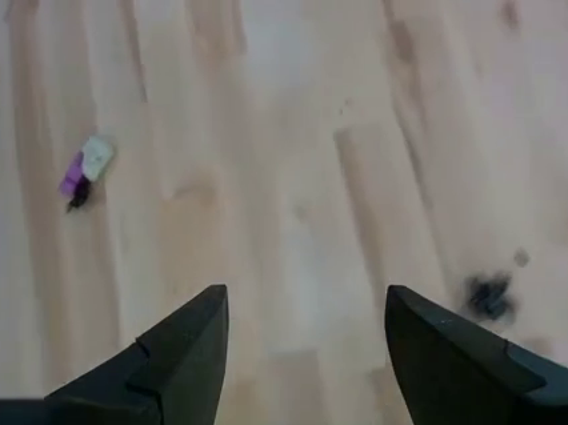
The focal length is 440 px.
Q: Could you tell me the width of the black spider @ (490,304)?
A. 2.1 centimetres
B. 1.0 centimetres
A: A.
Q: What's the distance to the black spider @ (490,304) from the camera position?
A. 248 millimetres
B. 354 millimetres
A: A.
